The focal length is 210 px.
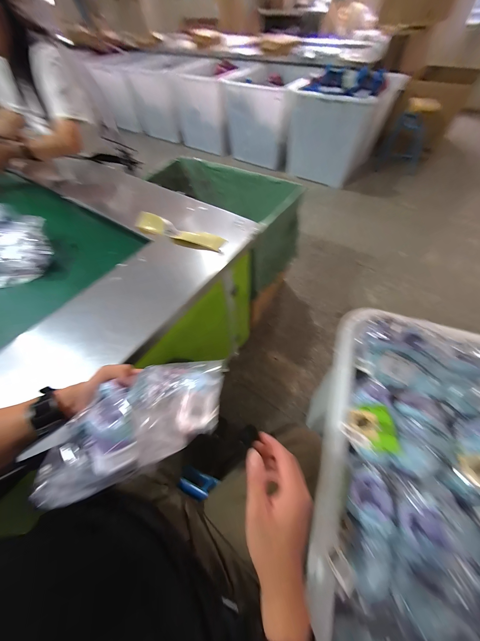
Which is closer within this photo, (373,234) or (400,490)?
(400,490)

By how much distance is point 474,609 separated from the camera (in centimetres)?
27.9

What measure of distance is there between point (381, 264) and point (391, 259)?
0.472ft

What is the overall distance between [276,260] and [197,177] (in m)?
0.658

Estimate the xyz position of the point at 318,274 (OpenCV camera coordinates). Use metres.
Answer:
(0.578, -0.338, 1.572)

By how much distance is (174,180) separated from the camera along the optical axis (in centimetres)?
118.4

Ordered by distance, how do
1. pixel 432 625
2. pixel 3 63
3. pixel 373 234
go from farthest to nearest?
1. pixel 373 234
2. pixel 3 63
3. pixel 432 625

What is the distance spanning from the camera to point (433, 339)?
1.558ft

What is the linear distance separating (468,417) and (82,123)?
5.081ft

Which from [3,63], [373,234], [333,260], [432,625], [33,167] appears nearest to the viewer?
[432,625]

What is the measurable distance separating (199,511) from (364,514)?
294mm

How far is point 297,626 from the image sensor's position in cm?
20.2

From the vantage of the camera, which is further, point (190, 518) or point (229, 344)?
point (229, 344)

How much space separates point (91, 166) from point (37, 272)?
0.688 metres

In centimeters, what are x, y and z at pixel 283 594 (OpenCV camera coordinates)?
(4.4, 27.7, 21.5)

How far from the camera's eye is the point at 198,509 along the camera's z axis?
417 millimetres

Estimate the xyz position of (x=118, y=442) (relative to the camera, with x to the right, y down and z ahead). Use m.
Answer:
(-0.128, 0.128, 0.223)

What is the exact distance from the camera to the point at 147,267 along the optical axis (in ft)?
1.953

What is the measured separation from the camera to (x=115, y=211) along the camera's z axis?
1214mm

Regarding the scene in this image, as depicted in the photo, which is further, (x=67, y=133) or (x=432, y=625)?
(x=67, y=133)

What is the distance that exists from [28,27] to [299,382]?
1741 millimetres

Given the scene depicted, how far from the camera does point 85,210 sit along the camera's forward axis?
2.664ft

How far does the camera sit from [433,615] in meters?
0.273
